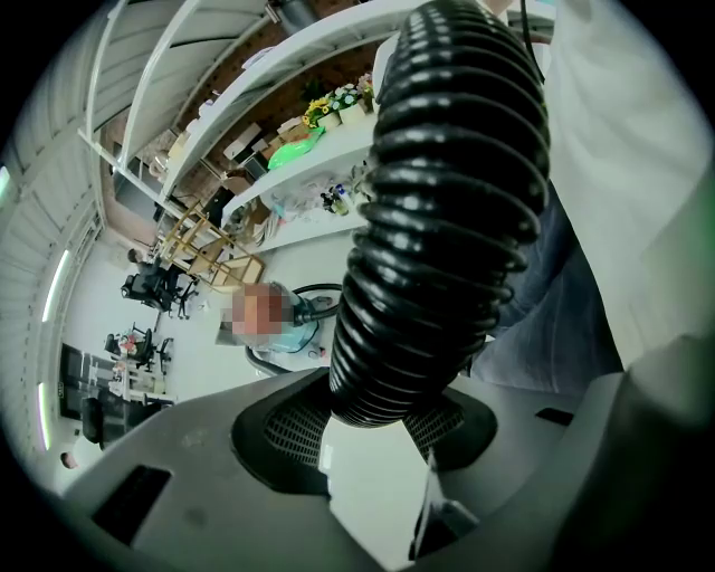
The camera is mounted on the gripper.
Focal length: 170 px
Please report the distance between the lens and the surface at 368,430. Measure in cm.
63.7
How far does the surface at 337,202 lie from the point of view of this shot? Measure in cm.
92.1
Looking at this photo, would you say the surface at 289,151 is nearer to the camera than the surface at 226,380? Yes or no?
Yes
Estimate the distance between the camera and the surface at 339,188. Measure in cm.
87.7
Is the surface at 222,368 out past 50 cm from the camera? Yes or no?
Yes
